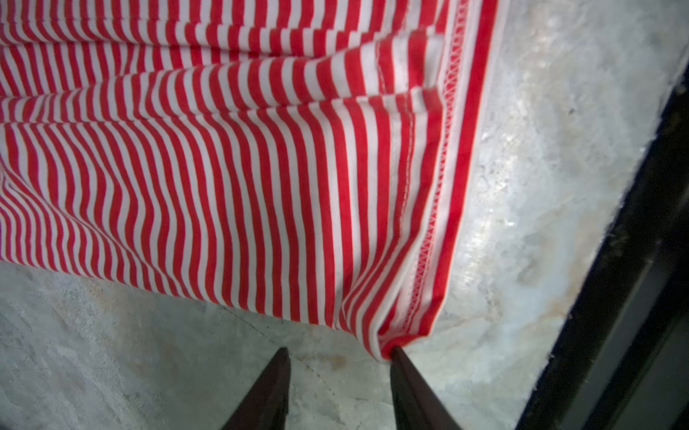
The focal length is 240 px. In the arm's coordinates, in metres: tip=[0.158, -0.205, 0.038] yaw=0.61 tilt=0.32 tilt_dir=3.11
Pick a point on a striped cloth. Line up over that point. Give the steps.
Striped cloth: at (235, 147)
Spot straight below the gripper: (347, 331)
Error right in the image: about -0.056 m
Error up in the image: about 0.075 m
Image right, in the arm's axes = (cos(yaw), sin(yaw)) = (cos(0.61), sin(0.61)) = (0.820, 0.573)
Image up, in the arm's axes = (-sin(yaw), cos(yaw)) = (-0.573, 0.820)
Move = error right * image right + error up * image up = -0.056 * (0.820, 0.573) + 0.075 * (-0.573, 0.820) = (-0.089, 0.029) m
Target = tip + move = (0.158, -0.205) + (-0.089, 0.029) = (0.069, -0.176) m
Length of the move = sqrt((-0.089)^2 + 0.029^2) = 0.094 m
Already lined up (within 0.02 m)? 0.094 >= 0.02, so no
